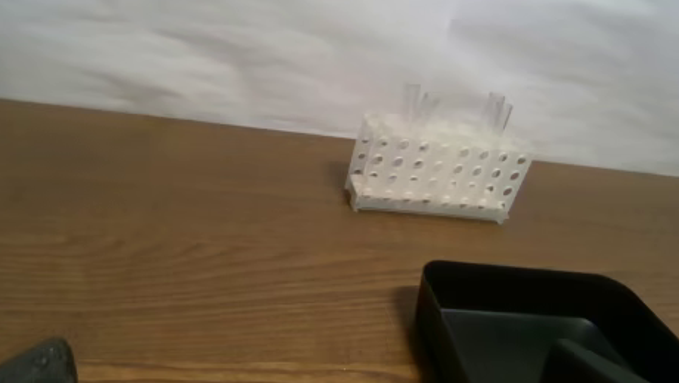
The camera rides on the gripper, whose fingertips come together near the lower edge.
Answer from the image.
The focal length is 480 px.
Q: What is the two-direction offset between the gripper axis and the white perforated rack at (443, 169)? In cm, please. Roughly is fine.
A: right by 12 cm / down by 13 cm
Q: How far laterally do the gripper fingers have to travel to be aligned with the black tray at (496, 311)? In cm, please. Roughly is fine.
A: right by 15 cm
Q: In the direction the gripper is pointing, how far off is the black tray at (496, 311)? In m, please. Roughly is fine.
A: 0.26 m
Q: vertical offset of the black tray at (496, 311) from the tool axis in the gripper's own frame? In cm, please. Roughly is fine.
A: down by 20 cm
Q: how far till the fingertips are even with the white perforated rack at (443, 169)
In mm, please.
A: 388 mm
